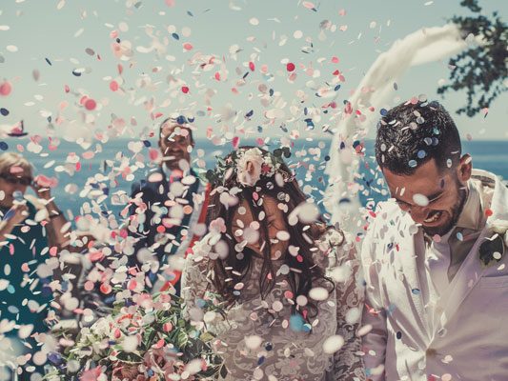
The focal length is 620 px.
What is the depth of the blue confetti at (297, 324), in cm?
220.8
